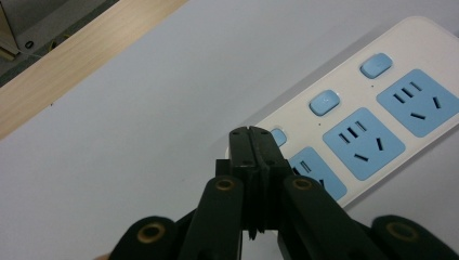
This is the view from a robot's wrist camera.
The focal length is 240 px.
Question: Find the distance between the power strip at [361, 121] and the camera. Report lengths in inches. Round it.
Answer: 6 inches

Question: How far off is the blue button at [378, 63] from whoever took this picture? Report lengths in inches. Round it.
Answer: 6 inches

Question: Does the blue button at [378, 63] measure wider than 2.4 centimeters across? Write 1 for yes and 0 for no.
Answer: 0

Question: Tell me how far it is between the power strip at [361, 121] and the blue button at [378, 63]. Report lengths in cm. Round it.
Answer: 4 centimeters

